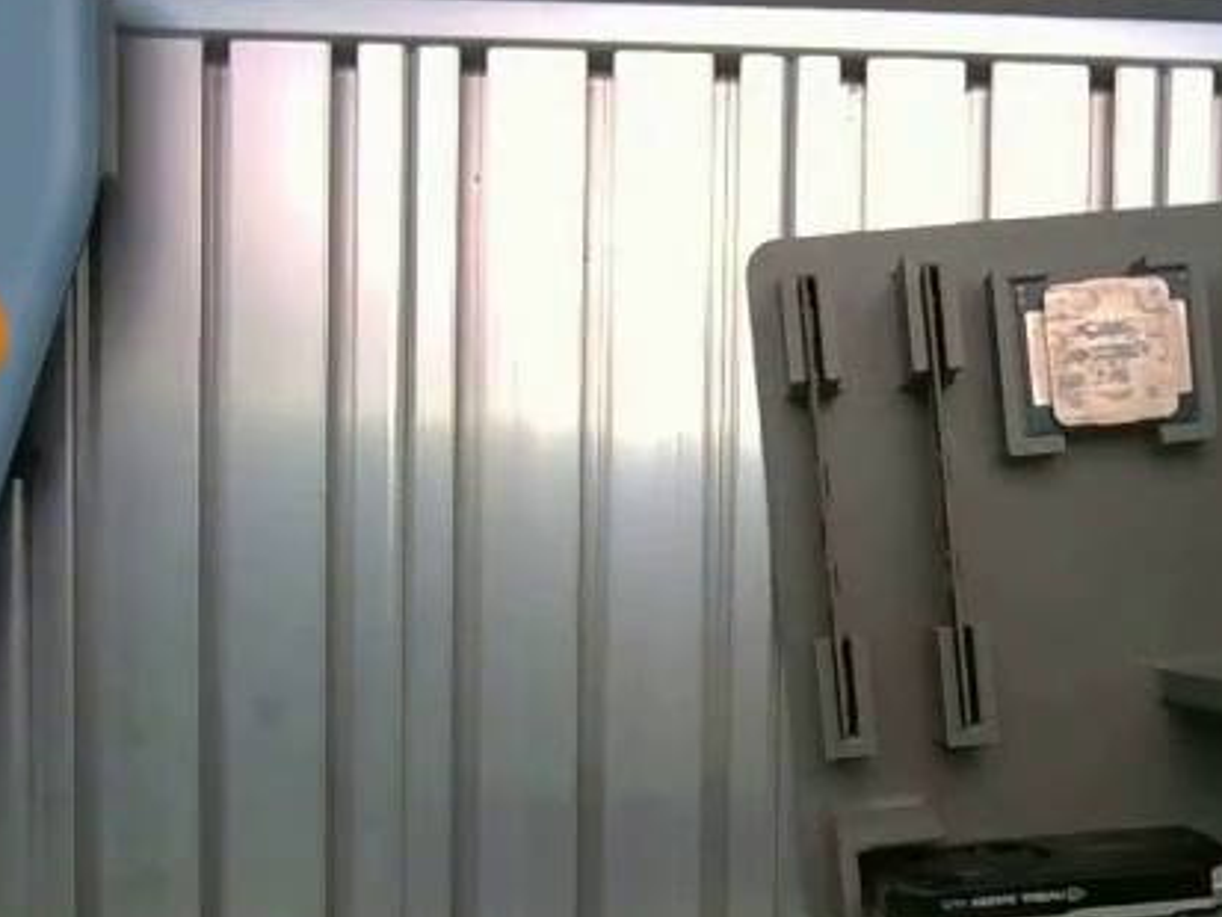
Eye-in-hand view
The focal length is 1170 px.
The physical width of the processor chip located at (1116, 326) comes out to four centimetres.
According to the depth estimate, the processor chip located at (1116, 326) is thirty-five centimetres from the camera.
